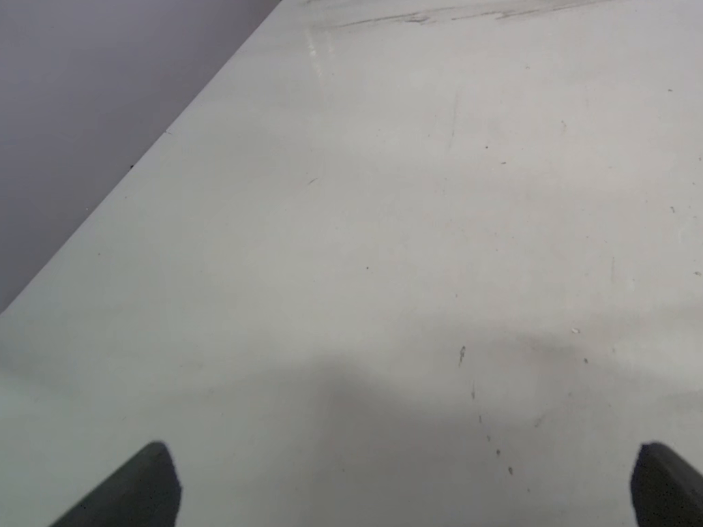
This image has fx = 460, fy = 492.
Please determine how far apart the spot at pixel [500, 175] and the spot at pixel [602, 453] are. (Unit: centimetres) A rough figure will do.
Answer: Approximately 13 centimetres.
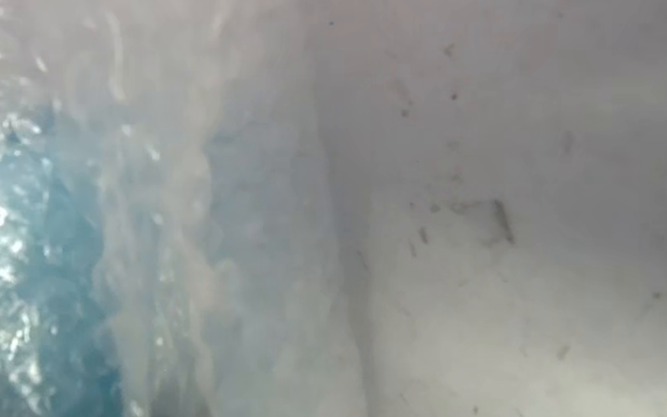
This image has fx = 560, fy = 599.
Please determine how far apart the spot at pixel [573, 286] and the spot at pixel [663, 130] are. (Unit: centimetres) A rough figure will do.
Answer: Approximately 3 centimetres.
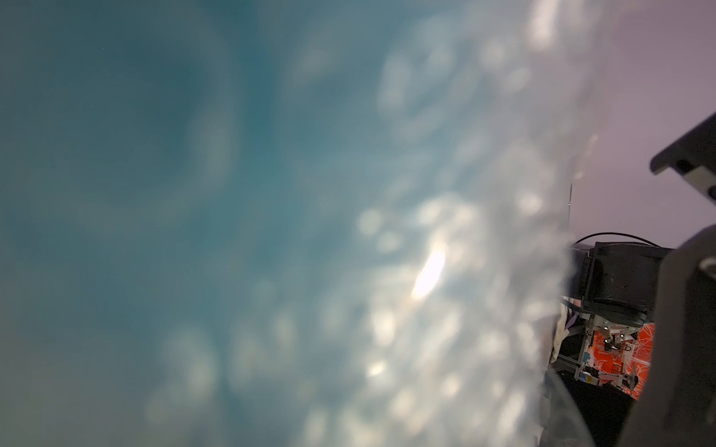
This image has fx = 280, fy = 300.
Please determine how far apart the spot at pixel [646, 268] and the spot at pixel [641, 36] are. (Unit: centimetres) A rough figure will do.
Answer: Approximately 34 centimetres.
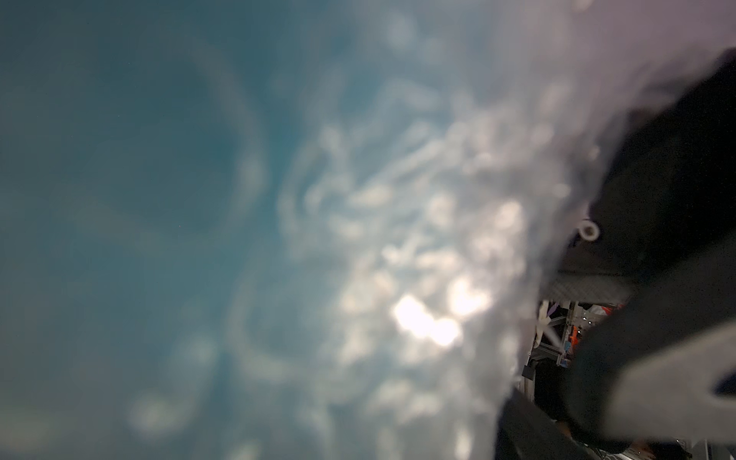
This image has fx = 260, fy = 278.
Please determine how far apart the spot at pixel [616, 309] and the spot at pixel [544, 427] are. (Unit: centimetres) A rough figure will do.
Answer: Approximately 3 centimetres.
